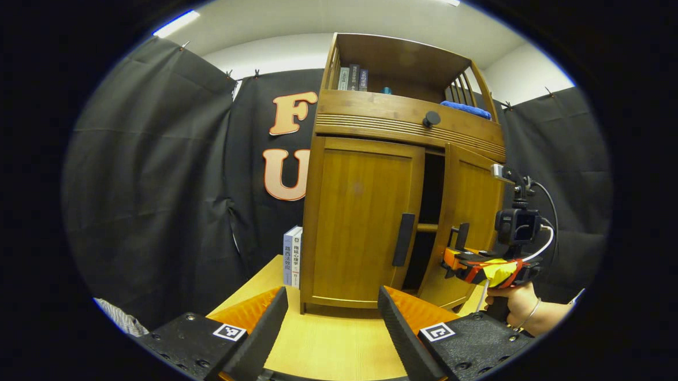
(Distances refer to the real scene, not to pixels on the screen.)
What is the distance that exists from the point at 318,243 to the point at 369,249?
0.424 ft

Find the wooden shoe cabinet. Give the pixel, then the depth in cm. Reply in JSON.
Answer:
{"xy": [400, 112], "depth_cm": 41.1}

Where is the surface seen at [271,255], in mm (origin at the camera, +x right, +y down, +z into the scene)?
(-431, 470, 1061)

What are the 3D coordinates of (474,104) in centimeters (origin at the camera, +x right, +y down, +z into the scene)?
(50.9, -37.7, 48.2)

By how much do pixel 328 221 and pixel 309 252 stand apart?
105 mm

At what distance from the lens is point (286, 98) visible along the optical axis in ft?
3.167

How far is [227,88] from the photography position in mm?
876

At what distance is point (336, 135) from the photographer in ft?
1.410

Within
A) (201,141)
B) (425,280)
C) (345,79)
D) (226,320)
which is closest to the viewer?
(226,320)

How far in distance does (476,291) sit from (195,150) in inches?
60.57

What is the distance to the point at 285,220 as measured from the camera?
1030 mm

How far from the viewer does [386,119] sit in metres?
0.414

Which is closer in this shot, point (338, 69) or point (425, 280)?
point (425, 280)

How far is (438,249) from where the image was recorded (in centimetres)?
33.2

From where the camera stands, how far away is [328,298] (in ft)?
1.466

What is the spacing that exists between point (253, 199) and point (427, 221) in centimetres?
95.4

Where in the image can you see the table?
(336, 346)

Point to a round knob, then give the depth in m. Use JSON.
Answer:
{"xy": [431, 118], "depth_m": 0.366}

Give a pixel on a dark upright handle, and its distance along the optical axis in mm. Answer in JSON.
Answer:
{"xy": [404, 239], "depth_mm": 386}

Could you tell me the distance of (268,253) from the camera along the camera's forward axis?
41.89 inches

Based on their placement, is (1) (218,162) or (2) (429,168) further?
(1) (218,162)

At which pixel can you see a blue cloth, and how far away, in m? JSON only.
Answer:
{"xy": [465, 108], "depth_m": 0.408}
